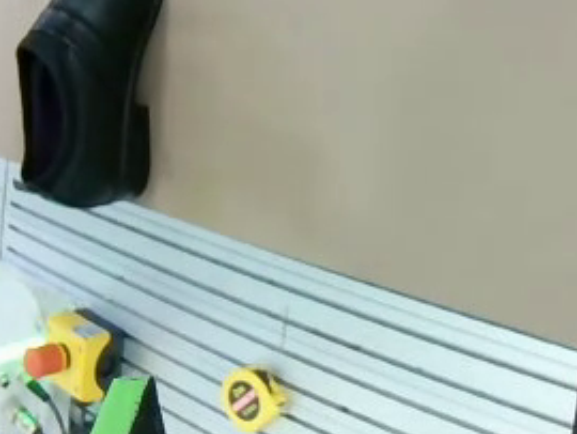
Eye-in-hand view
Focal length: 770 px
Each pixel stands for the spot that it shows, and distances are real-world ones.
- distance from the point at [375, 88] to the point at [63, 283]? Roughly is fine.
- Approx. 0.58 m
- distance from the point at [195, 7] to the point at [50, 370]? Roughly is fine.
- Approx. 0.45 m
- distance from the point at [447, 120] to the point at [347, 317]? Roughly is fine.
- Approx. 0.27 m
- Where along the depth axis is the point at [447, 120], counting from the camera? Roughly is fine.
- Approx. 0.44 m
- From where this photo was taken, how far away is the point at [63, 283]? Roughly is fine.
- Approx. 0.92 m
